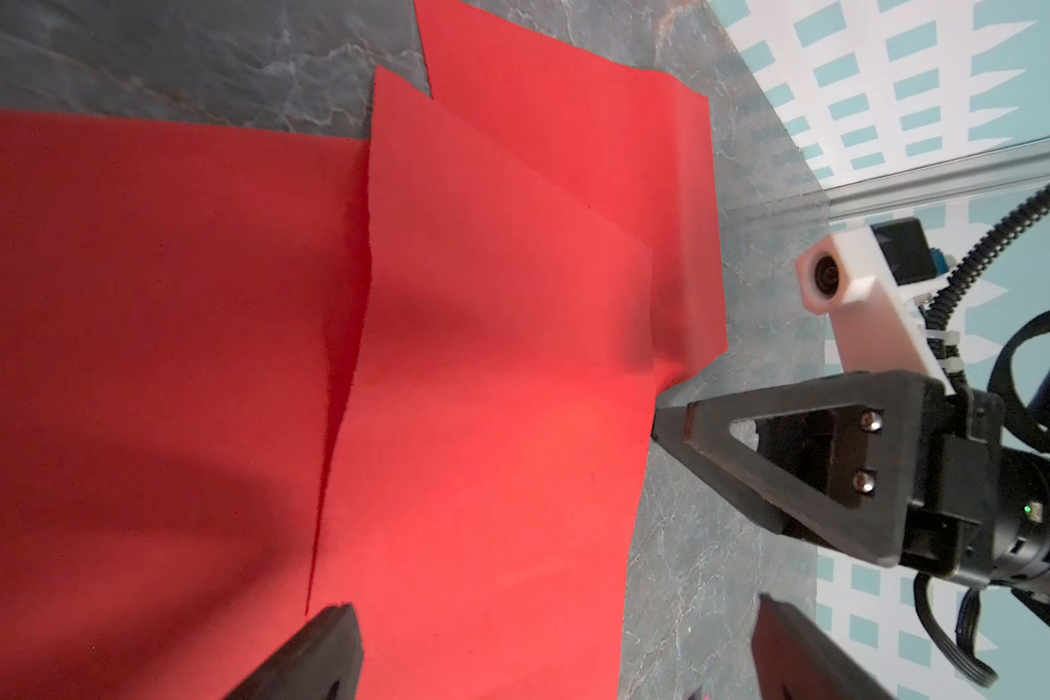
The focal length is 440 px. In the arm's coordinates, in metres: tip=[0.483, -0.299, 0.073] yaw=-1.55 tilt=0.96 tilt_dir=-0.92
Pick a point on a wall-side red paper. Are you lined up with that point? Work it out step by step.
Wall-side red paper: at (141, 262)
Going straight down, the gripper lands at: (414, 572)
Gap right in the image: about -0.062 m
Gap up in the image: about 0.072 m
Image right, in the arm's axes = (cos(yaw), sin(yaw)) = (cos(-1.55), sin(-1.55)) = (0.021, -1.000)
Image up, in the arm's axes = (-sin(yaw), cos(yaw)) = (1.000, 0.021)
Move = gap right * image right + gap up * image up = -0.062 * (0.021, -1.000) + 0.072 * (1.000, 0.021) = (0.071, 0.064) m
Goal = tip + move = (0.483, -0.299) + (0.071, 0.064) = (0.554, -0.235) m
Length of the move = sqrt(0.071^2 + 0.064^2) = 0.096 m
Lined up (within 0.02 m)? 0.096 >= 0.02, so no
